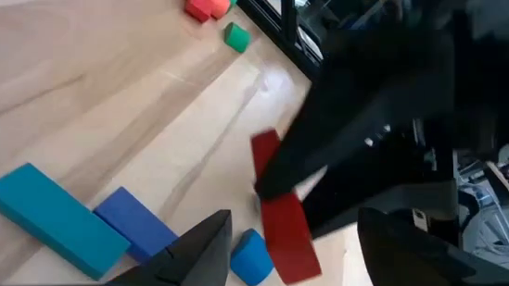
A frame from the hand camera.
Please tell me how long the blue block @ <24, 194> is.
About 7.3 cm

